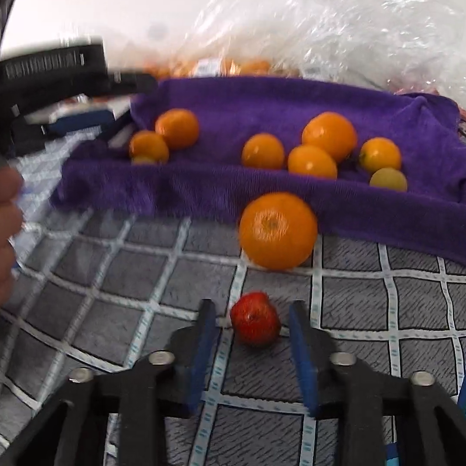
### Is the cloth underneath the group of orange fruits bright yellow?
No, the cloth under those fruits is purple.

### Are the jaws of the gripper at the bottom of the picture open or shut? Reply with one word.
Open

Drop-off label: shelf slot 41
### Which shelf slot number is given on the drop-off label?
The drop-off label gives shelf slot 41.

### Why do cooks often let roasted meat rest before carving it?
Resting helps the meat keep more of its juices when it is cut.

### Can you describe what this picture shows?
A gripper reaches toward a small red item on a grey checked cloth, with orange fruits and a purple cloth behind it and another gripper at the left.

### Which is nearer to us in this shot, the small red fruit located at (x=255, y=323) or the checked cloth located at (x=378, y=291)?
The small red fruit.

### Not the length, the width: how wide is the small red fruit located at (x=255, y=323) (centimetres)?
2.1 cm.

